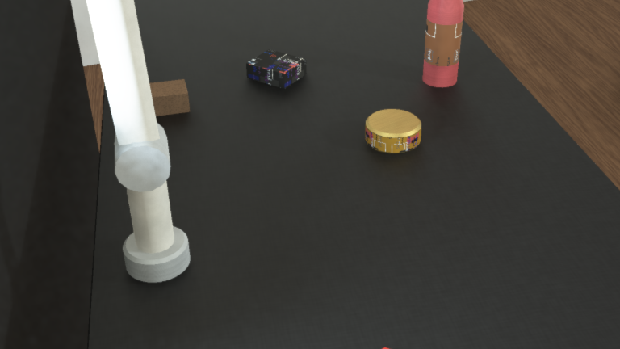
Tell me if pixel (155, 304) is nearer to the camera than 2 meters. Answer yes or no. Answer: yes
Please determine how far apart the box at (276, 69) and the can at (393, 131) are. (in meters) Answer: approx 0.290 meters
Report the depth value at the can at (393, 131). (in meters) Answer: Looks like 1.167 meters.
